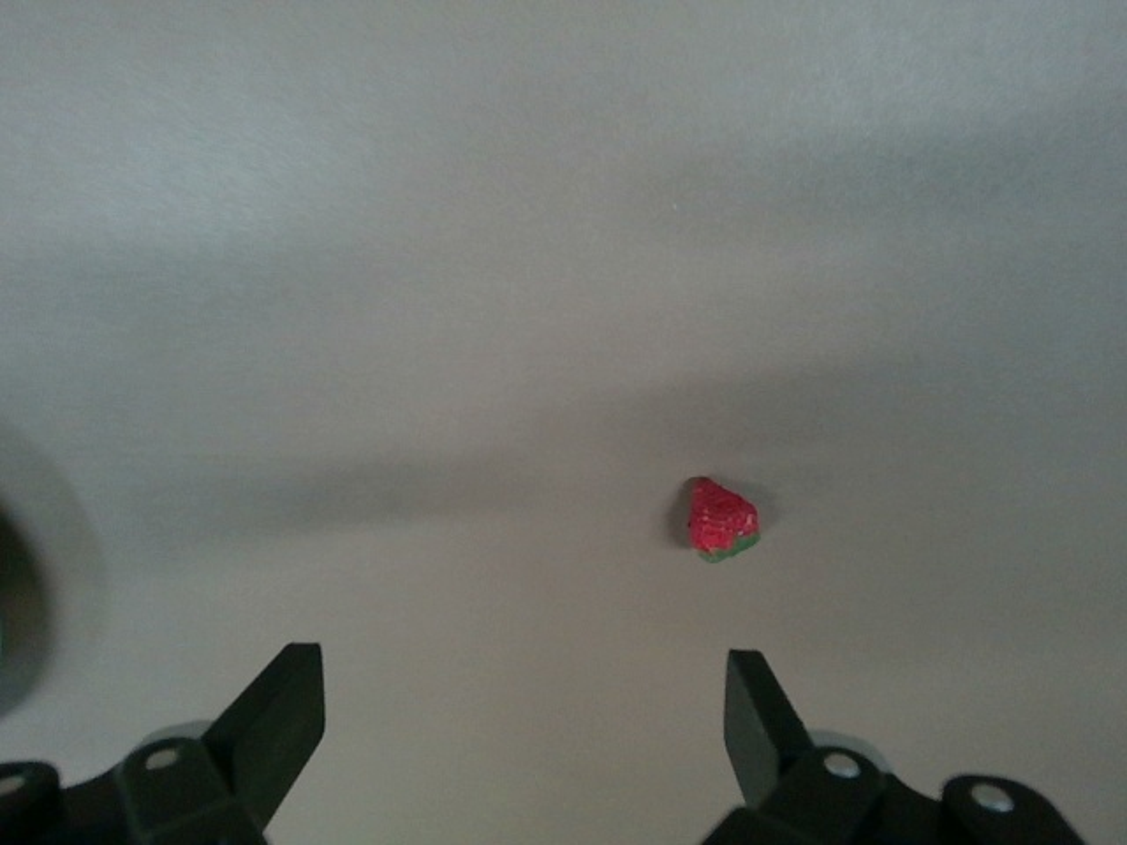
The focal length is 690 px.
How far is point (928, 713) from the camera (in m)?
0.369
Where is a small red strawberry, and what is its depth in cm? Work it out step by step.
Location: (722, 518)
Edge pixels: (724, 488), (724, 558)
Span in pixels = 558 - 488 = 70 px
Physical span ≈ 3.1 cm
Depth = focal length × physical span / span in pixels = 690 × 3.1 / 70 = 30.6 cm
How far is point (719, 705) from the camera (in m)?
0.365
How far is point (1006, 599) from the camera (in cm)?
34.4
